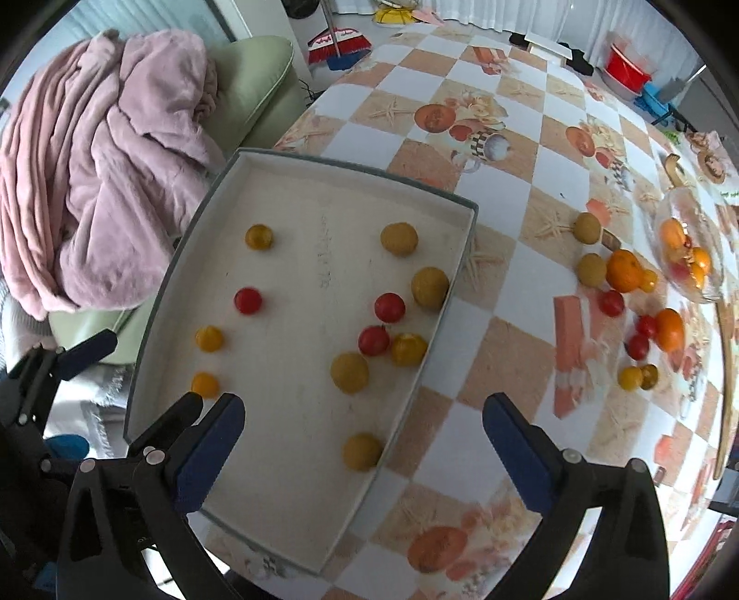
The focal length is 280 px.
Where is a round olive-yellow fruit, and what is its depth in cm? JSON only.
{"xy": [586, 230], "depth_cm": 17.0}
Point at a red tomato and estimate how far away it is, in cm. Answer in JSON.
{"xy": [388, 307], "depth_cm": 18.4}
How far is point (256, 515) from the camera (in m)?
0.180
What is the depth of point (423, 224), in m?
0.205
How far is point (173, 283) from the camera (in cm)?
19.8
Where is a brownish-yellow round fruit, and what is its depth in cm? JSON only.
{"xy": [350, 369], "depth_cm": 17.2}
